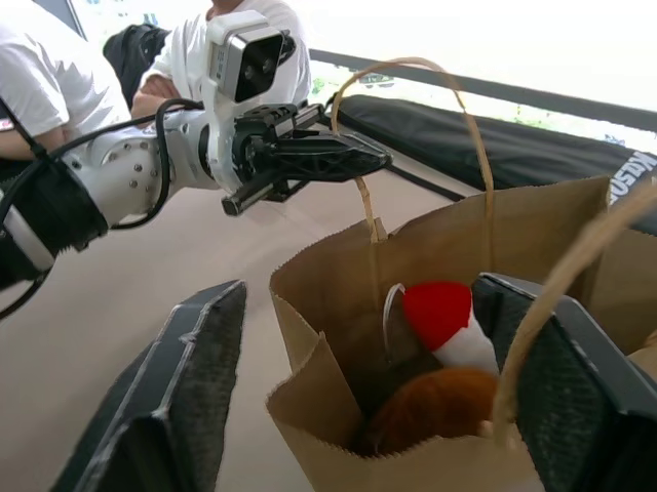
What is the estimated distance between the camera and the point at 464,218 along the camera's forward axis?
261 mm

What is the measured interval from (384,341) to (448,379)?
0.07 metres

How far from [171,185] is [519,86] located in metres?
0.76

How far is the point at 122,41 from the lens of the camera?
1.10 metres

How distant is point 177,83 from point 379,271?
889mm

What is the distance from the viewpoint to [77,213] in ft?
0.86

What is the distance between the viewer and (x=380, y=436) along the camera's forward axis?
21.9 cm

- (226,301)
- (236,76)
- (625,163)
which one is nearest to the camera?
(226,301)

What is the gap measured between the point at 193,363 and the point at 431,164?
57.4cm

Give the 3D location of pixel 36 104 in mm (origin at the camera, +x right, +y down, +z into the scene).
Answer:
(-616, -308, 856)

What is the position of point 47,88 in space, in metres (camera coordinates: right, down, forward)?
(-0.598, -0.345, 0.865)

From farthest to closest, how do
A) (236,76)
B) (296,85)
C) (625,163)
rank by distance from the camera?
(296,85) > (625,163) > (236,76)

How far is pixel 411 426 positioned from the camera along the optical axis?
212mm

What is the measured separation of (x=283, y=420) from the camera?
15.3 cm

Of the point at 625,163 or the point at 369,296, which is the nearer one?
the point at 369,296

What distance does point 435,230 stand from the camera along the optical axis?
0.26 meters

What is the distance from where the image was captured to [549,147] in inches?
20.26

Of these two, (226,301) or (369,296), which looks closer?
(226,301)

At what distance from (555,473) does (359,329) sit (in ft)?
0.67

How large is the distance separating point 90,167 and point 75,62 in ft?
2.79

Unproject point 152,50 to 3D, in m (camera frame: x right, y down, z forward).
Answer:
(-0.466, -0.536, 1.089)

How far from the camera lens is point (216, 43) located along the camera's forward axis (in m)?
0.24

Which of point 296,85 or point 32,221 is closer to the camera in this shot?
point 32,221
